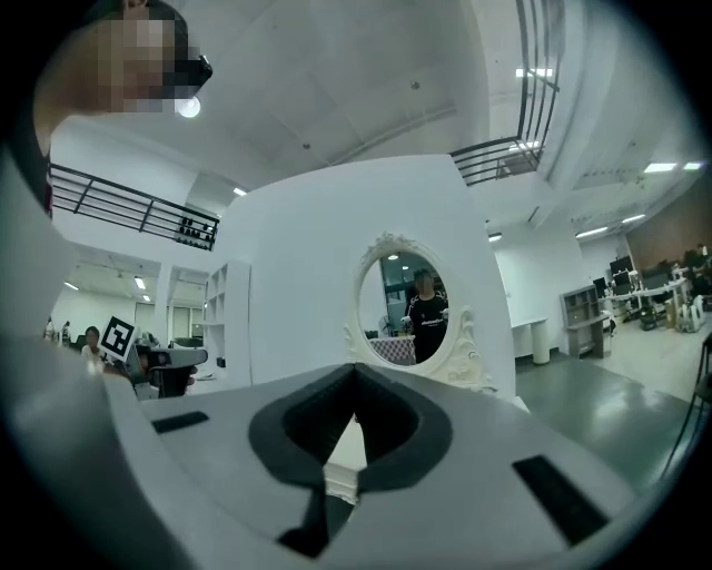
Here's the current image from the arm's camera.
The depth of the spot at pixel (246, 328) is 59.4 in.
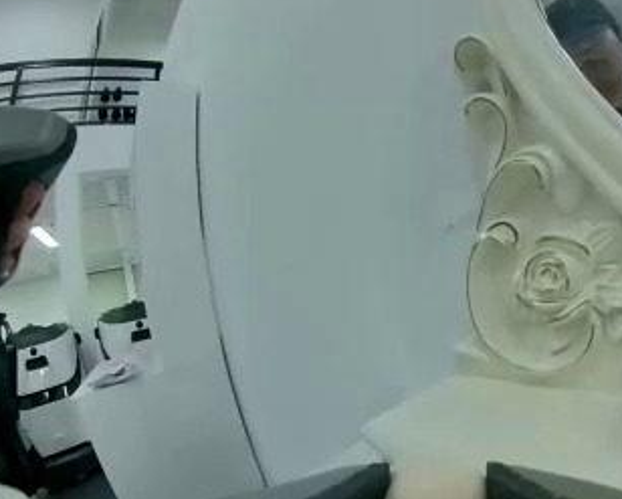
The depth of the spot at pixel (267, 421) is 36.7 in.
